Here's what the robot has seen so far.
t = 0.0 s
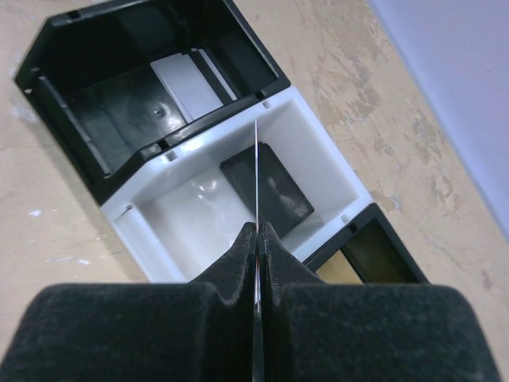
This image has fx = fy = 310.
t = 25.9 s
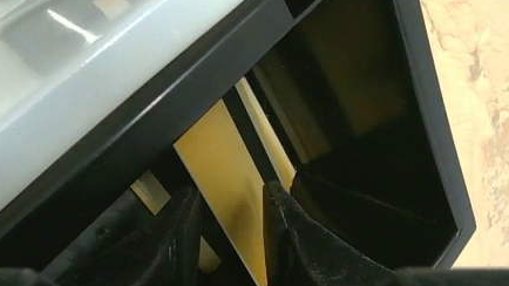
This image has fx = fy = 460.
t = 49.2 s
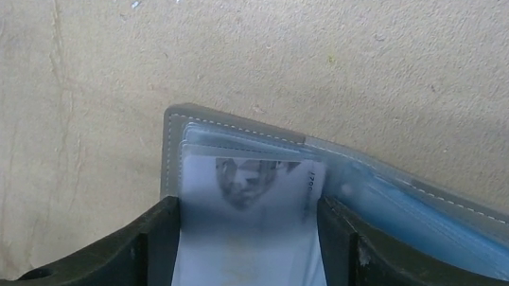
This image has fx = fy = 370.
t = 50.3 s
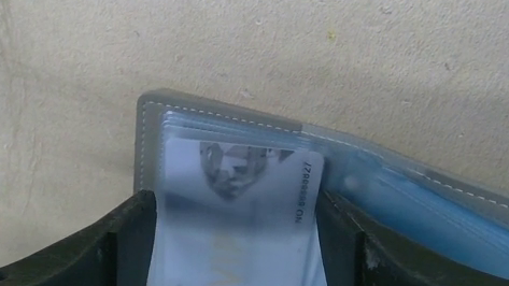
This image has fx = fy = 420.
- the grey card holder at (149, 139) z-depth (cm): 16.2
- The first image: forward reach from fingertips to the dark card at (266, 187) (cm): 11.9
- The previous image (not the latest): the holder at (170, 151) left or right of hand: left
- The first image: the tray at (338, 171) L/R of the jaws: right
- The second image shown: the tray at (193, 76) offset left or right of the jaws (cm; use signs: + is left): 0.6
